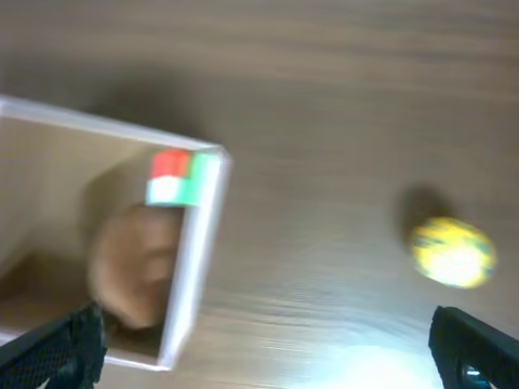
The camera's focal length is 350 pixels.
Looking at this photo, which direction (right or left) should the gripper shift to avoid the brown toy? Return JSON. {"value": "right"}
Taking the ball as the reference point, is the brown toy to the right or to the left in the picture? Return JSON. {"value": "left"}
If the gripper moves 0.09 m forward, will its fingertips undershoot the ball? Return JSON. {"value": true}
